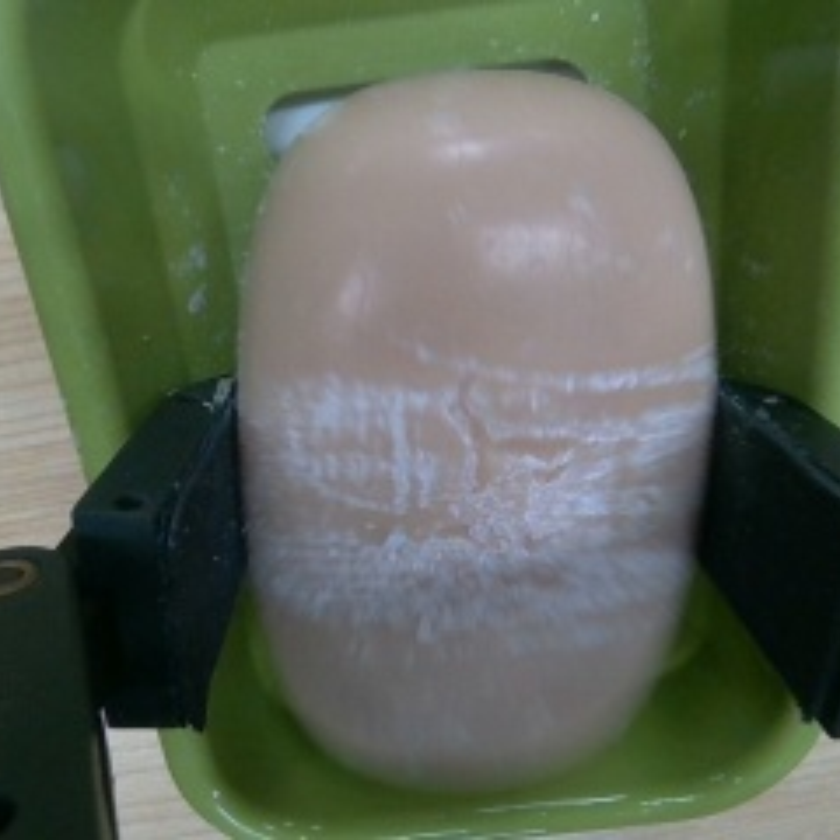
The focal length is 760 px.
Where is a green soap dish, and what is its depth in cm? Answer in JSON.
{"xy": [131, 89], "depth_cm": 9.8}
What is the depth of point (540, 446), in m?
0.075
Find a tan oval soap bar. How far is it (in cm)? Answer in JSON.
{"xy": [481, 320], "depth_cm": 7.1}
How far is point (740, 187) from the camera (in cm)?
10.1
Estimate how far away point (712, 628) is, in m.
0.100
